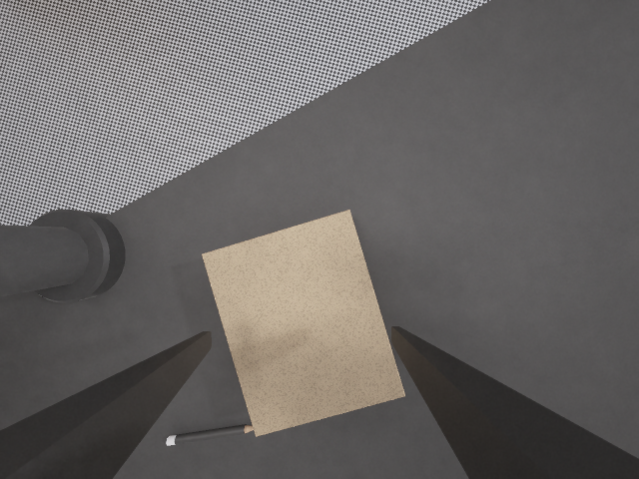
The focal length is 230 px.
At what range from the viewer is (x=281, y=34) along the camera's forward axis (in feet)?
2.810

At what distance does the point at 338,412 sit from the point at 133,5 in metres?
1.437

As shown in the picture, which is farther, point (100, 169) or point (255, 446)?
point (100, 169)

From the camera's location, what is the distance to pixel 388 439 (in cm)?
22.6

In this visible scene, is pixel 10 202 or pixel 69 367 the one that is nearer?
pixel 69 367

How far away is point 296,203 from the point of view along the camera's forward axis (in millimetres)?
228

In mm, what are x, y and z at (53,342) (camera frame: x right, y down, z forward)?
(-275, 107, 238)

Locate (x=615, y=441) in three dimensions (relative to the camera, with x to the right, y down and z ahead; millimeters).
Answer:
(283, 193, 219)

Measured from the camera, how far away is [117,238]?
9.02 inches

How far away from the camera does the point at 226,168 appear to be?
0.230 metres

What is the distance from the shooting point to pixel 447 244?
0.733ft

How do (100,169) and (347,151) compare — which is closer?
(347,151)

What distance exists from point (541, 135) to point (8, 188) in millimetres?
1580

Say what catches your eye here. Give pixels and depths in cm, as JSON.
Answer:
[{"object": "box", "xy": [303, 323], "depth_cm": 18.5}, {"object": "pen", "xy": [209, 434], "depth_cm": 22.5}]

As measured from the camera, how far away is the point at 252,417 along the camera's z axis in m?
0.186

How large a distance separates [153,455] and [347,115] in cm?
39.6

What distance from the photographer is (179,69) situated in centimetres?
87.0

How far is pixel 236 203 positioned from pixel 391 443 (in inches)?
11.17
